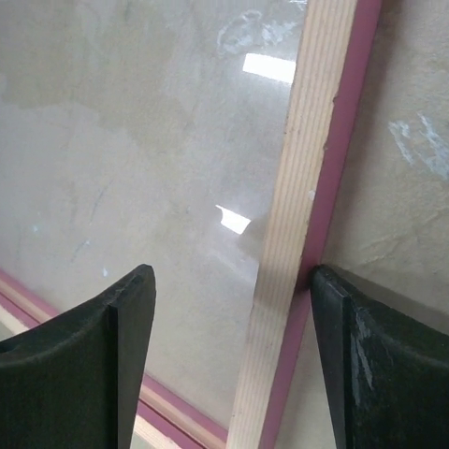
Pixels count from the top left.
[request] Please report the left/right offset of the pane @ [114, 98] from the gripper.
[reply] The sideways correction needed to align the end effector with the pane @ [114, 98] is 57 mm to the left.
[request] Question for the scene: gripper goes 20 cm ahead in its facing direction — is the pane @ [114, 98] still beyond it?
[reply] nope
